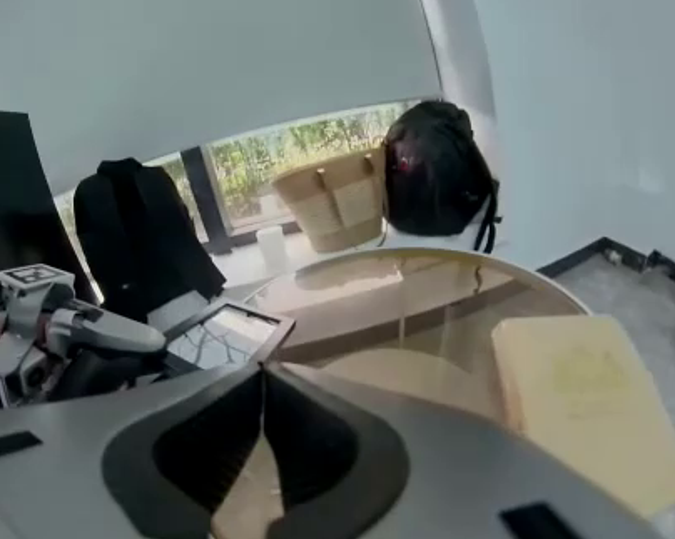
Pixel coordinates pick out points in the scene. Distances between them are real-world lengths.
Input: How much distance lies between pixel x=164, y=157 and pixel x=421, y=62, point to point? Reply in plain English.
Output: Just about 919 millimetres.
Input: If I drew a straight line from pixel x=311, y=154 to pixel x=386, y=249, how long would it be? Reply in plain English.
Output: I get 643 millimetres.
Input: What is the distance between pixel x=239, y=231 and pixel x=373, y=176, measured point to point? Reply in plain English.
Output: ~519 millimetres
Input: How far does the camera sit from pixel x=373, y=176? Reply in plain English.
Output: Around 682 millimetres.
